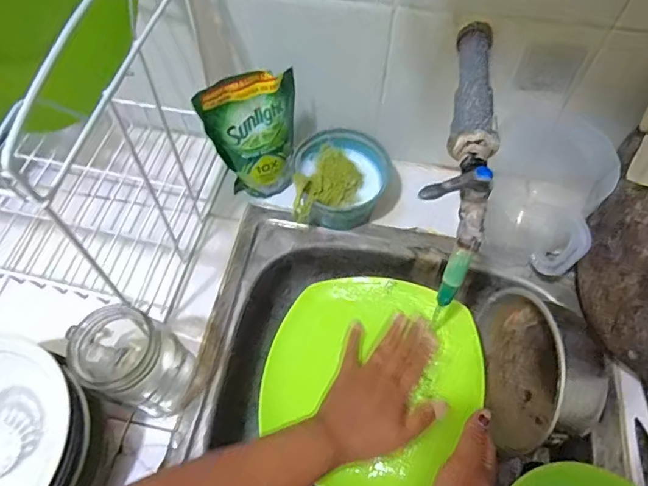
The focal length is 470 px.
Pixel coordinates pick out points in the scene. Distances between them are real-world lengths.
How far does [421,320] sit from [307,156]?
0.782 ft

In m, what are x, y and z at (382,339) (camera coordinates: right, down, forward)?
(0.063, 0.104, 0.505)

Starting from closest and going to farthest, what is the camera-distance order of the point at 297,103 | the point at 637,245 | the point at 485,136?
the point at 485,136
the point at 637,245
the point at 297,103

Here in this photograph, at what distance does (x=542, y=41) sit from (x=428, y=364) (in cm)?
33.5

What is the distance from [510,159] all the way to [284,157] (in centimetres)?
26.5

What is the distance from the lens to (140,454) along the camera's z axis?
17.73 inches

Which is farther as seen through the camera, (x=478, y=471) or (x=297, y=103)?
(x=297, y=103)

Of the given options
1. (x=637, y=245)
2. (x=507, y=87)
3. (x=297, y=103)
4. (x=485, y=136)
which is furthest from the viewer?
(x=297, y=103)

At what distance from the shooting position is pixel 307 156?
0.57 m

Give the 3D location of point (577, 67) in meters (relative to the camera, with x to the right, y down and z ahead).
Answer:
(0.248, -0.172, 0.459)

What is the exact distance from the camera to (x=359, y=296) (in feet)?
1.75

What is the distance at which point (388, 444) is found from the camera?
0.44 m

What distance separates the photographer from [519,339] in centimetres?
58.3

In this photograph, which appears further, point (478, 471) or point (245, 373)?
point (245, 373)

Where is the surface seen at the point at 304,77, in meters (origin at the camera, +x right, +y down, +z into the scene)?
(-0.023, -0.189, 0.533)

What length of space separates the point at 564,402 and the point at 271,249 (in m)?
0.35

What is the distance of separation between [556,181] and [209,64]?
1.450 ft

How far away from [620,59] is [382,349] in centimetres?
36.1

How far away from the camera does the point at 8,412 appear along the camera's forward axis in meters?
0.42

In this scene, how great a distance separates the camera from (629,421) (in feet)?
1.54

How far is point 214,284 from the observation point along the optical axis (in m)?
0.55

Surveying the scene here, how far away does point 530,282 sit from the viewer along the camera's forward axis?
55.6 centimetres

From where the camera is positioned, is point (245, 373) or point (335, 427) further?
point (245, 373)
